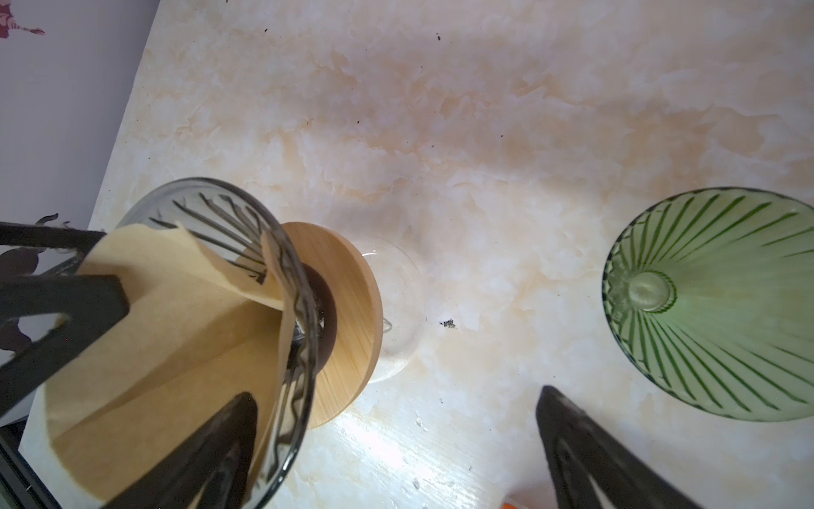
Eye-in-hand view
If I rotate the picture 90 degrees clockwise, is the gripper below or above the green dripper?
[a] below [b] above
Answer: b
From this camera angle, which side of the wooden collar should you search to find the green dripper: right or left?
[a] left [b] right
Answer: b
